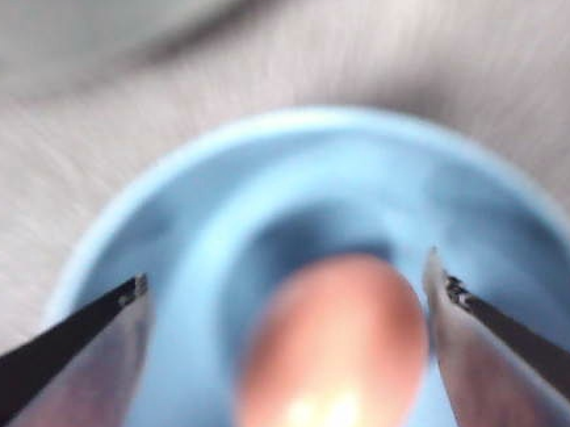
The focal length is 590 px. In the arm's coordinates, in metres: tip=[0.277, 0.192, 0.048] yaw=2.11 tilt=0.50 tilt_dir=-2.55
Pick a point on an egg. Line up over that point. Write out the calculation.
Egg: pixel (335, 355)
Where the gripper would land: (293, 288)
Error right in the picture ≈ 0.010 m
Error up in the picture ≈ -0.014 m
Picture right, in the arm's axes = (cos(yaw), sin(yaw)) = (cos(2.11), sin(2.11)) = (-0.513, 0.858)
Picture up, in the arm's axes = (-sin(yaw), cos(yaw)) = (-0.858, -0.513)
Move = error right · picture right + error up · picture up = 0.010 · (-0.513, 0.858) + (-0.014) · (-0.858, -0.513) = (0.007, 0.016) m
Goal = tip + move = (0.277, 0.192) + (0.007, 0.016) = (0.284, 0.208) m
Distance to move = √(0.007² + 0.016²) = 0.017 m
Lined up before the move (within 0.02 m)? 0.017 < 0.02, so yes
